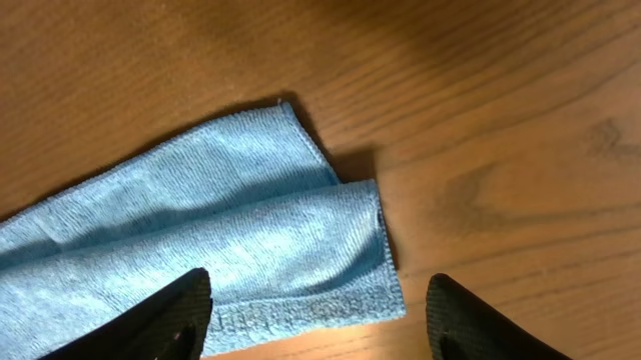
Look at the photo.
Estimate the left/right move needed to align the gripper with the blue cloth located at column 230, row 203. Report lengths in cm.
Left by 4.7 centimeters.
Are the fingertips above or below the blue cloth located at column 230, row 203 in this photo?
Below.
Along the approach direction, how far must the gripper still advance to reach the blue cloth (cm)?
Approx. 8.1 centimeters.
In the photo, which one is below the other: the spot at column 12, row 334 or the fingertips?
The spot at column 12, row 334.
